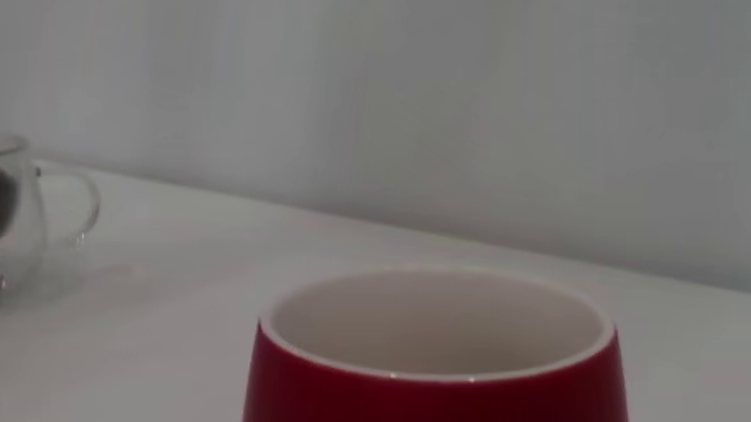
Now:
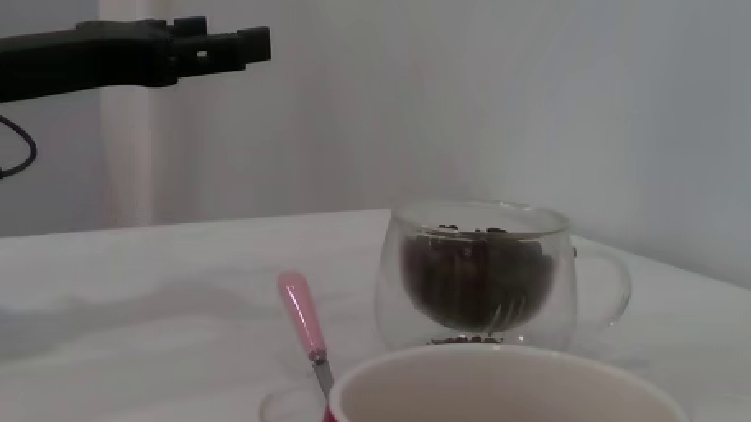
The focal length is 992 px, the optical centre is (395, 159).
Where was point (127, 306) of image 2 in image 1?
out of view
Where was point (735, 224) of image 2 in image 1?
[216, 138]
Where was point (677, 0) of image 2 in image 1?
out of view
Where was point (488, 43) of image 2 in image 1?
out of view
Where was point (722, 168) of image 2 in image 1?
[201, 88]
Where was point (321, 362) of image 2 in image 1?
out of view
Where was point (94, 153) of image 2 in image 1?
out of view
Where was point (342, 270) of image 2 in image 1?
out of view
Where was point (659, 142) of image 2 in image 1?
[146, 68]
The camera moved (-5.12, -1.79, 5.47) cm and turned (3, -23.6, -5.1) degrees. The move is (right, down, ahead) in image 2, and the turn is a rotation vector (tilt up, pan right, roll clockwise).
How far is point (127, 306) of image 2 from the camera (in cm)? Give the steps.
Match in image 1: out of view, so can't triangulate
Depth by eye ≈ 58.4 cm
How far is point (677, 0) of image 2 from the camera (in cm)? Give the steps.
Match in image 1: out of view, so can't triangulate
Depth by eye ≈ 65.8 cm
